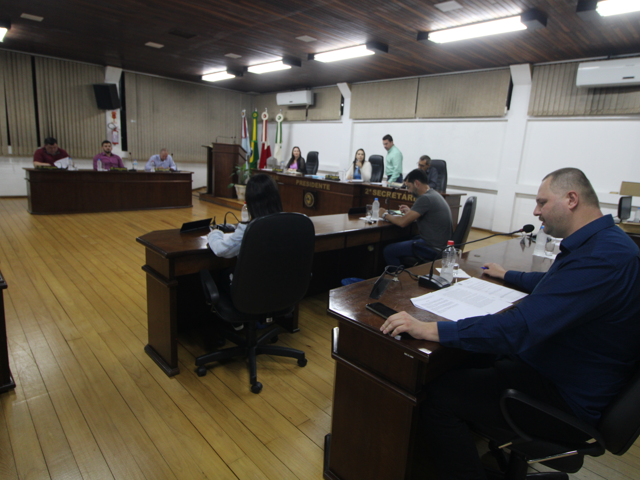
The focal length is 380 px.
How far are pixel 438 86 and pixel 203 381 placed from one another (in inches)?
279

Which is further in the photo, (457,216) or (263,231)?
(457,216)

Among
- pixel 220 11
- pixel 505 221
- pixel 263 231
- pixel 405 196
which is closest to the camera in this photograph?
pixel 263 231

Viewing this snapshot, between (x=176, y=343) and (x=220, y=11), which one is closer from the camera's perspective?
(x=176, y=343)

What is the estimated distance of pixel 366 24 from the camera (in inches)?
189

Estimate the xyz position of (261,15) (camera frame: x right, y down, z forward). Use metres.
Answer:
(-0.71, -2.77, 4.70)

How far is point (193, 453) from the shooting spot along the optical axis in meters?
1.72

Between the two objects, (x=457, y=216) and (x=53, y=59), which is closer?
(x=457, y=216)

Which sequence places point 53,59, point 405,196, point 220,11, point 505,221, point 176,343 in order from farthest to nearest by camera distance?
point 53,59 → point 505,221 → point 405,196 → point 220,11 → point 176,343

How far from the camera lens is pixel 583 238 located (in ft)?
3.89

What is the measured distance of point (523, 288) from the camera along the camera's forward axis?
177cm

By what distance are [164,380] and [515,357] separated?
189 cm

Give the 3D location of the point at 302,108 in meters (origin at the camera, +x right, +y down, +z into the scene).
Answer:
(-0.48, -3.62, 10.42)

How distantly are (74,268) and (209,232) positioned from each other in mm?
2553

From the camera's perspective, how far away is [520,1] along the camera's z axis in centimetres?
378

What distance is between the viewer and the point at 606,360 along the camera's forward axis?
1.10 m

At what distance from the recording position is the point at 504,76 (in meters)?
6.47

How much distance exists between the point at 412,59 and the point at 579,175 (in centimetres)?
593

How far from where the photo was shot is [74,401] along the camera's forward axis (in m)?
2.05

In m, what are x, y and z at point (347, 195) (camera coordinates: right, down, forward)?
(0.45, -0.73, 6.22)

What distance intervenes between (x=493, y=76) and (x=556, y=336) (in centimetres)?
669

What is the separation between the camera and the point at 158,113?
10.0 m

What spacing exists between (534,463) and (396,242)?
2293 millimetres
